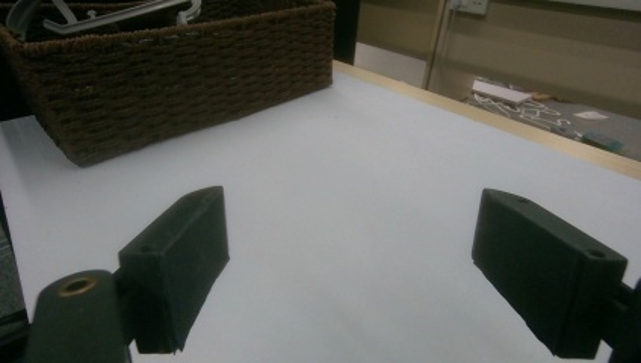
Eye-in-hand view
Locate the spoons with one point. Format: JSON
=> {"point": null}
Find out if the surface at (410, 217) is farther than 5 in from the camera
Format: JSON
=> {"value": true}
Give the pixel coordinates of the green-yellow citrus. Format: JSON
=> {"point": null}
How far from the surface at (495, 141) is the basket located at (173, 74)? (in inches) Format: JSON
=> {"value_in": 15.3}
